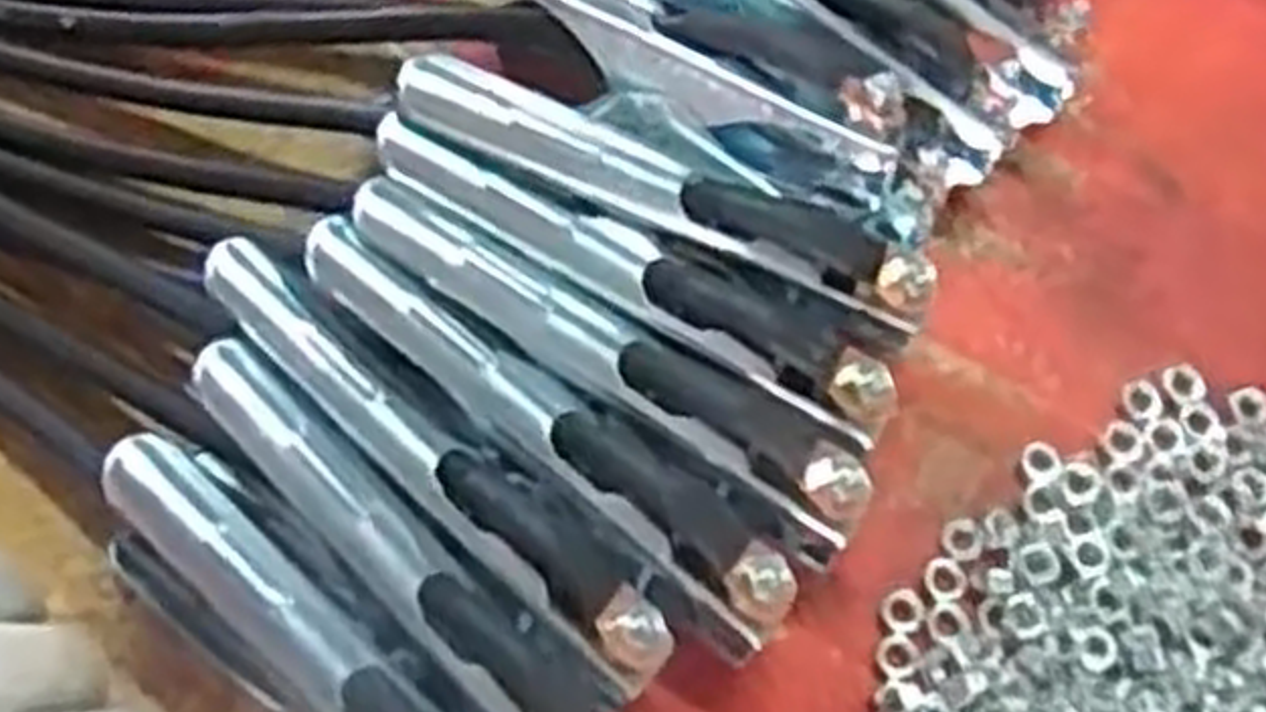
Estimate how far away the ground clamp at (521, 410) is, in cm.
37.1
